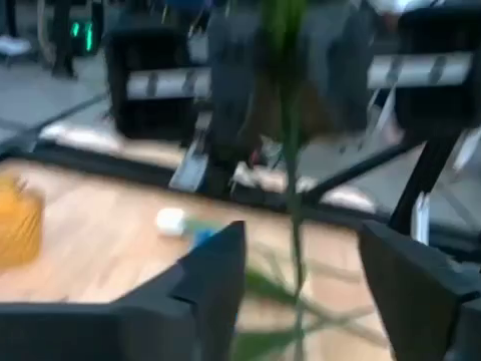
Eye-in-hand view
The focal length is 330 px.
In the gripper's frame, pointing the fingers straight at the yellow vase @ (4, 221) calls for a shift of 0.303 m to the left and 0.102 m down.
